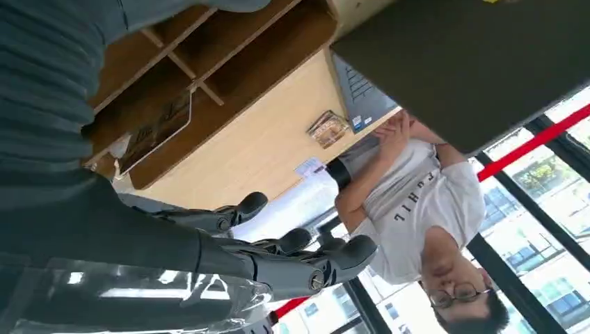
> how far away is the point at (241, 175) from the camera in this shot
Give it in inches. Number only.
21.4
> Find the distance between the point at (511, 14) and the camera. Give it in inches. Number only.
11.2
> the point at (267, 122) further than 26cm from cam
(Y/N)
Y
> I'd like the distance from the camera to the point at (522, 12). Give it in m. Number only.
0.278
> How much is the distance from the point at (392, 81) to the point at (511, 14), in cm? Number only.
12.4
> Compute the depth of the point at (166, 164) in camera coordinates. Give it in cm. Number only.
22.6
